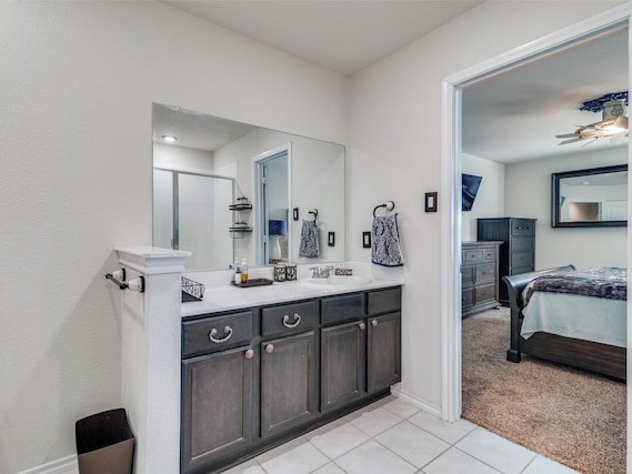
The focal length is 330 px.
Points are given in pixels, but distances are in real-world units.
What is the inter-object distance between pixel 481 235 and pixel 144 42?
5.56 m

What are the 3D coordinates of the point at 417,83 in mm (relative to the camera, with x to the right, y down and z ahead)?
(704, -1073, 2303)

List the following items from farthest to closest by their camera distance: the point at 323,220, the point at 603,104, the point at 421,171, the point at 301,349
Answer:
1. the point at 603,104
2. the point at 323,220
3. the point at 421,171
4. the point at 301,349

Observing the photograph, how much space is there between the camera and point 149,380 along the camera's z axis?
1297 millimetres

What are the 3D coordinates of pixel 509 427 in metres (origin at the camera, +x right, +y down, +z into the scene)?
(1.18, 1.17, 2.04)

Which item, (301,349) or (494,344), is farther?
(494,344)

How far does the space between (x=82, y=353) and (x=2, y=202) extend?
0.82 m

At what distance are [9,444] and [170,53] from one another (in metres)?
2.18

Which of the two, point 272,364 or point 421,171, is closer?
point 272,364

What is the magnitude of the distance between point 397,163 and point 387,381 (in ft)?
5.13

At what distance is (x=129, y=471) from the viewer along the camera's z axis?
1.39 metres

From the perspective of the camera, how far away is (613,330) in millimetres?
2674

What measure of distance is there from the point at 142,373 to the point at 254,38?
2177 mm

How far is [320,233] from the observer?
2.71m

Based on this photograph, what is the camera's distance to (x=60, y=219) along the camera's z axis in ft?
5.24

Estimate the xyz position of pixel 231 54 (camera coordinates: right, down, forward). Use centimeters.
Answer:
(-57, -123, 217)

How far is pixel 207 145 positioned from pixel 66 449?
5.98 ft

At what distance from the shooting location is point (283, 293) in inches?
74.9

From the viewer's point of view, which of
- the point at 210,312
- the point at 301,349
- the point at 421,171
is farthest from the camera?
the point at 421,171

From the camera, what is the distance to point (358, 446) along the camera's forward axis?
1.85m

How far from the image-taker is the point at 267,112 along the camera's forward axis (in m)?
2.36

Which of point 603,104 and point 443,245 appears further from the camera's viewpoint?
point 603,104

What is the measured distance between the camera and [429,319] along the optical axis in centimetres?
225
